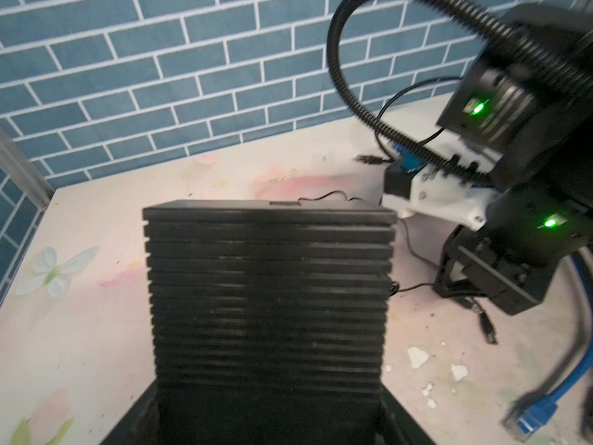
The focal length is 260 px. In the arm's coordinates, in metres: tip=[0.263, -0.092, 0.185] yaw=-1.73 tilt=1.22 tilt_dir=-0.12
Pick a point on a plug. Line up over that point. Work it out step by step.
Plug: pixel (525, 424)
Spot straight below the gripper: (260, 384)
Gap right in the picture ~ 0.199 m
Gap up in the picture ~ 0.011 m (measured in the arm's xy plane; from this camera angle, the point appears below the landing spot)
Picture right, in the arm's axes = (cos(yaw), sin(yaw)) = (cos(-1.73), sin(-1.73)) = (-0.159, -0.987)
Picture up, in the arm's axes = (-sin(yaw), cos(yaw)) = (0.987, -0.159)
Move = gap right * picture right + gap up * picture up = 0.199 * (-0.159, -0.987) + 0.011 * (0.987, -0.159) = (-0.021, -0.198) m
Target = tip + move = (0.263, -0.092) + (-0.021, -0.198) = (0.242, -0.290) m
Distance to move = sqrt((-0.021)**2 + (-0.198)**2) = 0.199 m
Lined up before moving (within 0.02 m)? 0.199 >= 0.02, so no
